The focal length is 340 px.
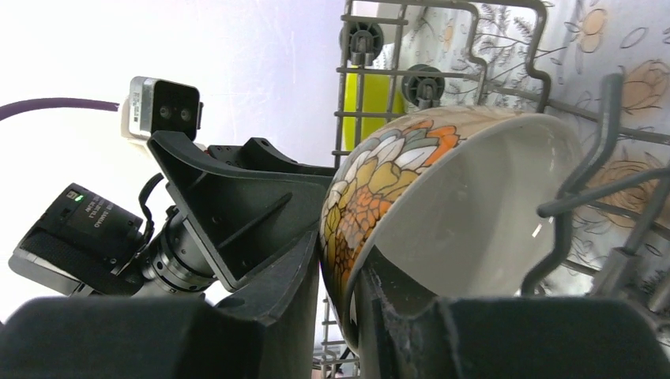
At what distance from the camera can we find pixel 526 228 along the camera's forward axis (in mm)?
162

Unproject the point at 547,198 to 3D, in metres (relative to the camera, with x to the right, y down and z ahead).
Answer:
(0.092, 0.002, 0.149)

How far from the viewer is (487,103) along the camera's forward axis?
22.0 centimetres

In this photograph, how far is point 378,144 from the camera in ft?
0.420

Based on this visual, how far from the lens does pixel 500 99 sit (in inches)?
8.20

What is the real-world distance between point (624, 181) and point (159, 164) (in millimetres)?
221

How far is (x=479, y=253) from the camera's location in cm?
17.6

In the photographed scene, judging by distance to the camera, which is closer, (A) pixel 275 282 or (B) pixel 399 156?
(A) pixel 275 282

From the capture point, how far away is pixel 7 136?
522 mm

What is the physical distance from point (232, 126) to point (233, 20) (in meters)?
0.161

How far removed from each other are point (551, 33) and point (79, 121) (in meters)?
0.626

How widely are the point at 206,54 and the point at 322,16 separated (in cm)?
18.4

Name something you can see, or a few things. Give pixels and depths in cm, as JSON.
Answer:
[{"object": "bowl", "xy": [466, 205], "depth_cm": 17.2}]

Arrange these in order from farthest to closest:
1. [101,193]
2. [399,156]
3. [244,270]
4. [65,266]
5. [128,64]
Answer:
[101,193] > [128,64] > [65,266] > [244,270] > [399,156]

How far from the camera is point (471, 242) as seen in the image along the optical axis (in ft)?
0.576

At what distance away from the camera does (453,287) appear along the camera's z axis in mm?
175

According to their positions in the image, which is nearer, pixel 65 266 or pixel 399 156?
pixel 399 156

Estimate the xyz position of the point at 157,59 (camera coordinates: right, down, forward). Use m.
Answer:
(-0.269, -0.199, 0.505)
